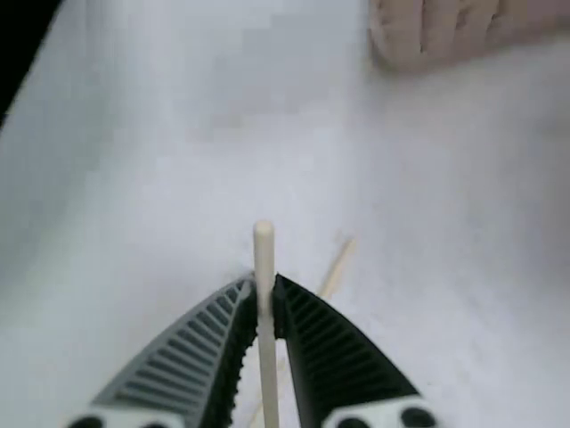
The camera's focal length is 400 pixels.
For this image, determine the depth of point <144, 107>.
0.315 metres
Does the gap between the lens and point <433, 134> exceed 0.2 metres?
yes
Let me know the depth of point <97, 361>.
0.341 metres
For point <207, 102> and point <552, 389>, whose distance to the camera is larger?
point <207, 102>
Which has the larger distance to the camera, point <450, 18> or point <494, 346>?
point <494, 346>
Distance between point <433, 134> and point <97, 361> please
0.317 metres
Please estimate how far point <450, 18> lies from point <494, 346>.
0.184 metres
